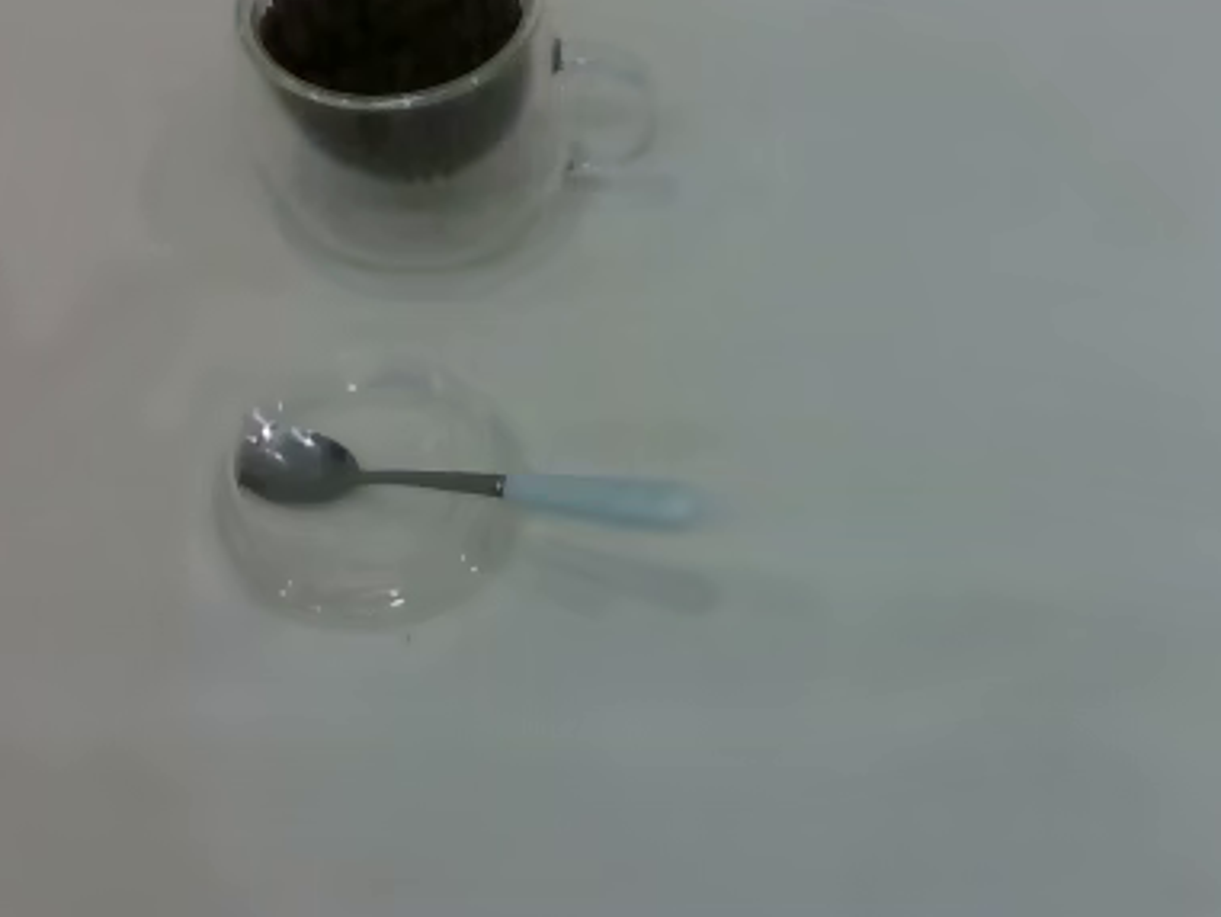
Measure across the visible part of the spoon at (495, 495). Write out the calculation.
Real size ≈ 13.2 cm
Edge pixels: (237, 457), (690, 525)
Size in the image = sqrt((690 - 237)^2 + (525 - 457)^2) = 458 px
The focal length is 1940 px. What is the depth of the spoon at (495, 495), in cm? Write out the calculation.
Depth = focal length * real size / size in the image = 1940 * 13.2 / 458 = 55.9 cm
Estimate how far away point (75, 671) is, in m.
0.533
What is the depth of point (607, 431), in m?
0.581
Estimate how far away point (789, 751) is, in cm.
52.5
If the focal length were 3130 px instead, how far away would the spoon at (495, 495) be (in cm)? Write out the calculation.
Depth = focal length * real size / size in the image = 3130 * 13.2 / 458 = 90.2 cm
